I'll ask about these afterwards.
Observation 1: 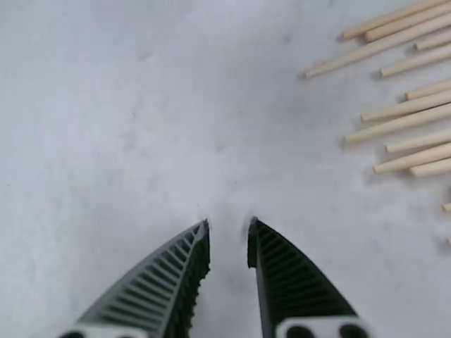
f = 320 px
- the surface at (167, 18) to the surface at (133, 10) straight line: 3.1 centimeters
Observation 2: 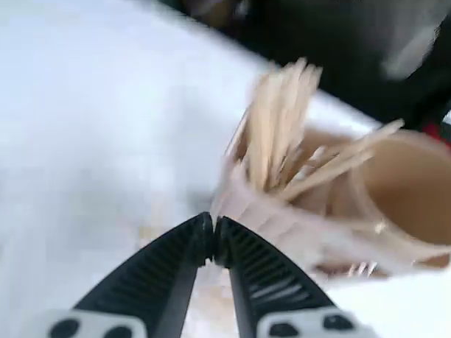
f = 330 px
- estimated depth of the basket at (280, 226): 21.1 centimeters
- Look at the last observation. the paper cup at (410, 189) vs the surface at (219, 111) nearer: The paper cup at (410, 189)
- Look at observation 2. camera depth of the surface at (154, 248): 11.1 centimeters
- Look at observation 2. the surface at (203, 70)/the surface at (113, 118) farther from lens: The surface at (203, 70)
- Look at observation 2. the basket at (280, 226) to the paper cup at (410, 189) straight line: 10.2 centimeters
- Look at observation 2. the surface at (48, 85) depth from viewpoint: 40.0 centimeters
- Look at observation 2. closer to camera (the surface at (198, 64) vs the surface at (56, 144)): The surface at (56, 144)
